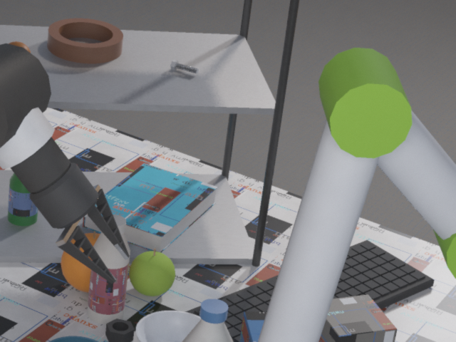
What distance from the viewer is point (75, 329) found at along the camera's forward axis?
6.327 feet

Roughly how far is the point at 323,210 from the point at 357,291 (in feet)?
2.448

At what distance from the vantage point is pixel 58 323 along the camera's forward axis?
6.355ft

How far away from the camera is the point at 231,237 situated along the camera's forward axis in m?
2.168

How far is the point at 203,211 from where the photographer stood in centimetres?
222.0

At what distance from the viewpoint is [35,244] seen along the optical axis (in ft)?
6.846

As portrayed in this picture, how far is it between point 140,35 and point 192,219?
27.6cm

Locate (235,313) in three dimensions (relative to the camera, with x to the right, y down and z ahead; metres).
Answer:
(0.010, 0.186, 1.976)

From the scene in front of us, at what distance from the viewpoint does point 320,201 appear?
1.332 metres

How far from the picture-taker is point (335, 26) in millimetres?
4706

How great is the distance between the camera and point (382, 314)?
167.4 cm

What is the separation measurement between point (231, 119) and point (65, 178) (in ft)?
1.999

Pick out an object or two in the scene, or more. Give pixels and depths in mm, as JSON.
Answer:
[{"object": "book", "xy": [157, 206], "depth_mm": 2166}]

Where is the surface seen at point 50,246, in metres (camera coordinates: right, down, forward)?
(-0.245, 0.105, 2.085)

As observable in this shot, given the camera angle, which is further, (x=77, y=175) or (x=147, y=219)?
(x=147, y=219)

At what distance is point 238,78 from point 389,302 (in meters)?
0.372

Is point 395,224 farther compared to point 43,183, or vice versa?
point 395,224

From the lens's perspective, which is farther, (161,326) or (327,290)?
(161,326)
